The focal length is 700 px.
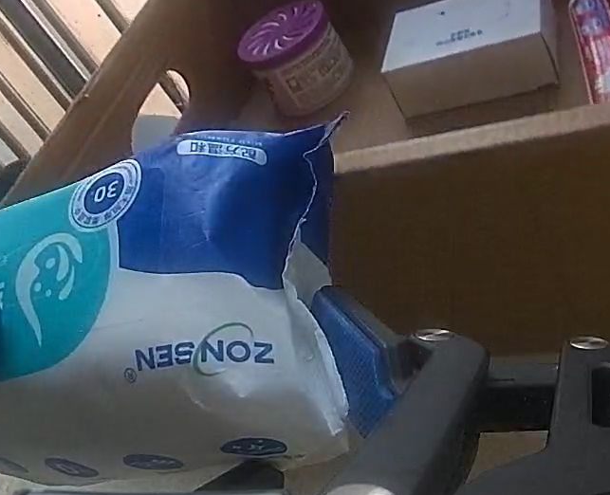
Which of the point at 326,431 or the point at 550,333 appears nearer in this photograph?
the point at 326,431

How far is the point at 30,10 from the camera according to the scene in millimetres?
1019

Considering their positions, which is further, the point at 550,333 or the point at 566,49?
the point at 566,49

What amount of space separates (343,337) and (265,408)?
1.8cm

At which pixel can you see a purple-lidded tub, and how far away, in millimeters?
(299, 57), 428 millimeters

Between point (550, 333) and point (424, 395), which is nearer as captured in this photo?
point (424, 395)

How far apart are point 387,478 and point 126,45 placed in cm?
39.7

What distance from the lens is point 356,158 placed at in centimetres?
21.9

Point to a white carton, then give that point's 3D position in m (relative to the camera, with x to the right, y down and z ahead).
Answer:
(468, 44), at (0.088, -0.102, 0.353)

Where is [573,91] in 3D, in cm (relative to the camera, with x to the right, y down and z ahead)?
(14.1, -7.4, 34.2)

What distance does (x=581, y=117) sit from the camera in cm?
18.1

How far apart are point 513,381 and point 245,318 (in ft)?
0.14

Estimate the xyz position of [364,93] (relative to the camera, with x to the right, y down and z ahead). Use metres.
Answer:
(0.039, -0.095, 0.436)

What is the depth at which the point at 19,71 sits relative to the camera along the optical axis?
1142 millimetres

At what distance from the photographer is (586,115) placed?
7.12 inches

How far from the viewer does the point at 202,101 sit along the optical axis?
1.537ft

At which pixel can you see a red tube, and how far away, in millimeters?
(607, 44), 315 millimeters

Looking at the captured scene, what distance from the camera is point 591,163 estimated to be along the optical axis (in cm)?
18.5

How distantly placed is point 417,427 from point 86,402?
61 mm

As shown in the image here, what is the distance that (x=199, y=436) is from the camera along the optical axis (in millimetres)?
109
